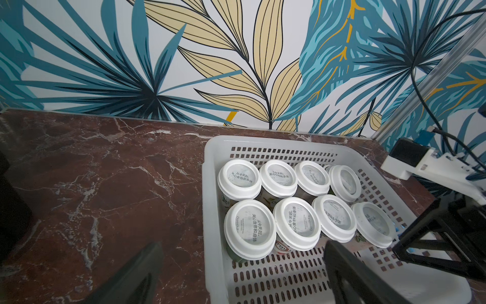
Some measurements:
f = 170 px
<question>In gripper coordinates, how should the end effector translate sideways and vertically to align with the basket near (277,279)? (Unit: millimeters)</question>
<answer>right by 54 mm and down by 195 mm</answer>
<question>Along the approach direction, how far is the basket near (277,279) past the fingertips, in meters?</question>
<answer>0.088 m</answer>
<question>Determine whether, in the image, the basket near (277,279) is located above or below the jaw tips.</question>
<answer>below</answer>
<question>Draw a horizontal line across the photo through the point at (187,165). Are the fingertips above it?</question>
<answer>no</answer>
